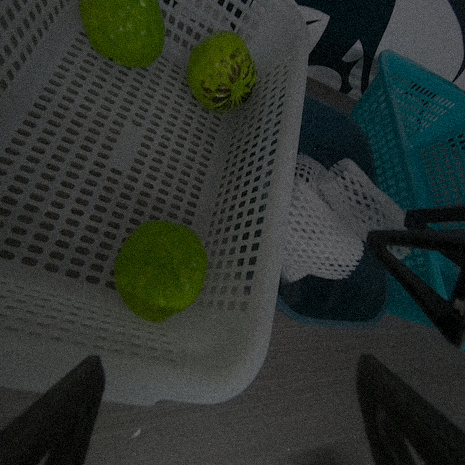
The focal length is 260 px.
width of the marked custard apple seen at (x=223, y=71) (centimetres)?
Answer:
7.1
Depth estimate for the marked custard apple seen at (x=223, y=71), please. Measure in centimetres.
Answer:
25.9
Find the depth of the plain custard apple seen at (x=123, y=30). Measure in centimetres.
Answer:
23.3
